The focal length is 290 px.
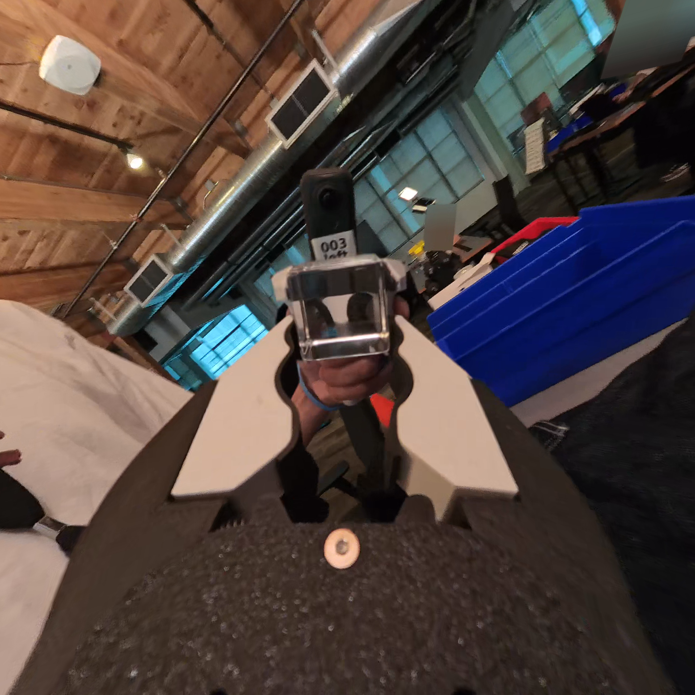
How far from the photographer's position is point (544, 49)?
456.5 cm

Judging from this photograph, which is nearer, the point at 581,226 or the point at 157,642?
the point at 157,642

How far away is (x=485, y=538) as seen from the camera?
2.14 inches

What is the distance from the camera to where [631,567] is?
154 millimetres

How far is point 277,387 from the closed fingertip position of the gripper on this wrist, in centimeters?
7.2

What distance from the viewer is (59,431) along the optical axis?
10.25 inches

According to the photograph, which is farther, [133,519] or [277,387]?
[277,387]

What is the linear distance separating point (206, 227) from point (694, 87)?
14.717ft

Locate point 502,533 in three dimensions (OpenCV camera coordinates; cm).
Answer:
(2.9, 3.5, 5.5)

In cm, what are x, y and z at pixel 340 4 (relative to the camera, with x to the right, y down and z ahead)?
(-7.5, -344.6, 293.0)

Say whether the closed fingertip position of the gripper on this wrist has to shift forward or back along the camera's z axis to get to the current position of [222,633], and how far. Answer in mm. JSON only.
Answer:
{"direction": "back", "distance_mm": 111}

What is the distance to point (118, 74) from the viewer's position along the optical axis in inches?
72.66

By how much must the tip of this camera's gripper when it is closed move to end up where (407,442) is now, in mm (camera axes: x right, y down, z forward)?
(16, 39, -80)

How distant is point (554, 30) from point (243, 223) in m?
5.602

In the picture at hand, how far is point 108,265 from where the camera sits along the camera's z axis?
13.360 feet

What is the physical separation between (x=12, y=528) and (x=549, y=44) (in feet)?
23.973

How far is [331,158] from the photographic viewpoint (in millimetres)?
4741

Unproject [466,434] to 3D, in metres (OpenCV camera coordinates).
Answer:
(0.030, 0.022, 0.074)

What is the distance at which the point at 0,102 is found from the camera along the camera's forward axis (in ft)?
5.950

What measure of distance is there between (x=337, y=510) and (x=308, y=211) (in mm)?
2141

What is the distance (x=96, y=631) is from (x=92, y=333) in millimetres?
5995

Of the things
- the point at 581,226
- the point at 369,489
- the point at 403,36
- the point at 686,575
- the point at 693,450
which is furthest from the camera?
the point at 403,36

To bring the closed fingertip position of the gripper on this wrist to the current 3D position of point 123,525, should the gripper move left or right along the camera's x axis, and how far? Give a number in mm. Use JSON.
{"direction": "left", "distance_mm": 42}

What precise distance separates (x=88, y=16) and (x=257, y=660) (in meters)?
3.163

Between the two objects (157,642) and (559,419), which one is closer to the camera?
(157,642)

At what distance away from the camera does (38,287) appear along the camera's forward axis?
3229 millimetres

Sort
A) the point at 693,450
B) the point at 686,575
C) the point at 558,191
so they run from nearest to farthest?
the point at 686,575 → the point at 693,450 → the point at 558,191
